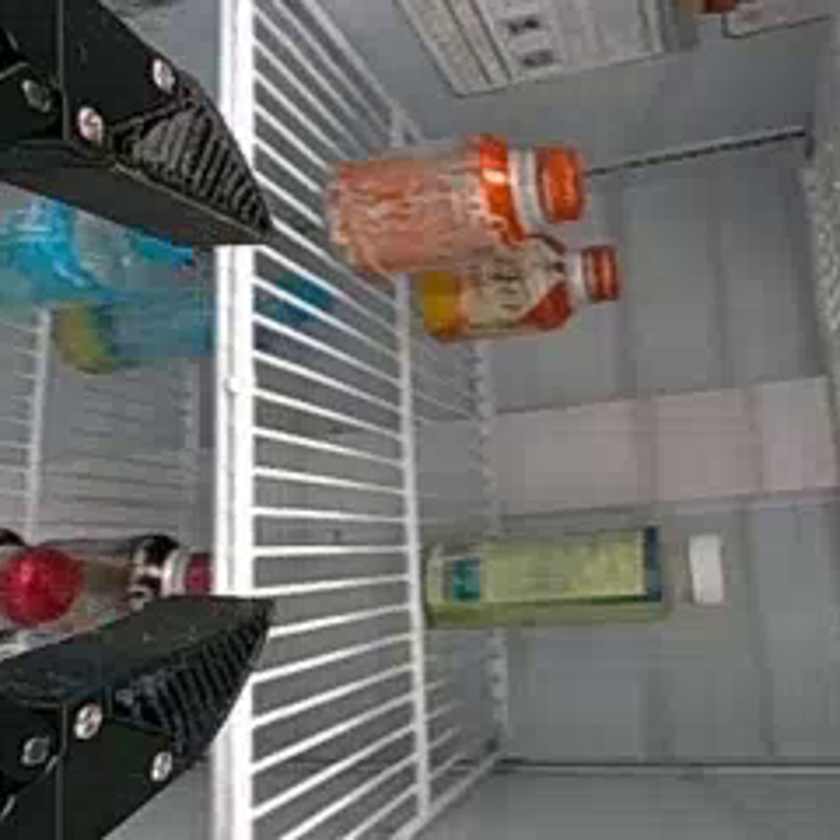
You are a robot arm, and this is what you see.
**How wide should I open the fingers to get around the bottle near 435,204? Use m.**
~0.058 metres

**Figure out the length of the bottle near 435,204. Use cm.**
~13.1 centimetres

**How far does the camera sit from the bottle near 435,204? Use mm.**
~375 millimetres

